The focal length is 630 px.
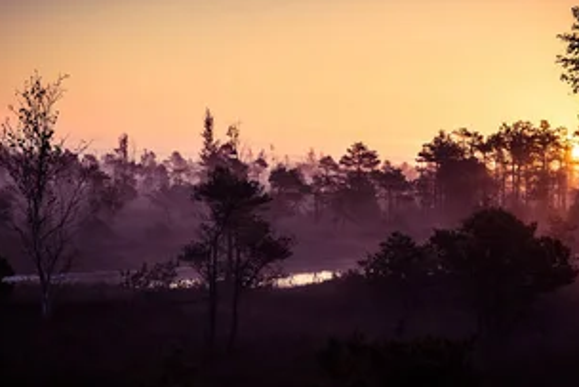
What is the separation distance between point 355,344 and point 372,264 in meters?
24.5

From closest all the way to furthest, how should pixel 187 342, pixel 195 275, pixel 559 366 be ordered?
pixel 559 366
pixel 187 342
pixel 195 275

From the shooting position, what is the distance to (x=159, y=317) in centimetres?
4634

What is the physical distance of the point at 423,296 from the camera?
153 feet

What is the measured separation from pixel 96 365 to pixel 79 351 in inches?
94.1

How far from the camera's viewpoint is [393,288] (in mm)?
43526

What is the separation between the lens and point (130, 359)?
38134 mm

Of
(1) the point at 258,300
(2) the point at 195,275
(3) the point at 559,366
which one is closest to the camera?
(3) the point at 559,366

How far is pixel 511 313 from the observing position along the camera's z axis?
38.4 m

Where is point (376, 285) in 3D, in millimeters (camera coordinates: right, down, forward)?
(6053, 6327, 43937)

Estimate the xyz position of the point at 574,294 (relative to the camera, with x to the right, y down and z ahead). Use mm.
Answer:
(22562, 8007, 49181)

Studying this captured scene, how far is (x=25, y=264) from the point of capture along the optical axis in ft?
252

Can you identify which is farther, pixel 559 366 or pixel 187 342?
pixel 187 342

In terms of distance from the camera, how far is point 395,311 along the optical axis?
159 ft

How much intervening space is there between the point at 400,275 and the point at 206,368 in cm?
1433

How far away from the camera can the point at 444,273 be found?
4255 centimetres

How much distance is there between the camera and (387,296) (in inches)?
1744

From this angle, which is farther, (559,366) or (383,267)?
(383,267)

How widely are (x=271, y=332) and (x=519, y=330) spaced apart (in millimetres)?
17047

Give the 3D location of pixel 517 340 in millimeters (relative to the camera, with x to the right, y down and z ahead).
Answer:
(15184, 9767, 41769)

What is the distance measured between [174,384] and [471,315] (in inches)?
1338

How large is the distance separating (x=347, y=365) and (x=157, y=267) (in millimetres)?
36961
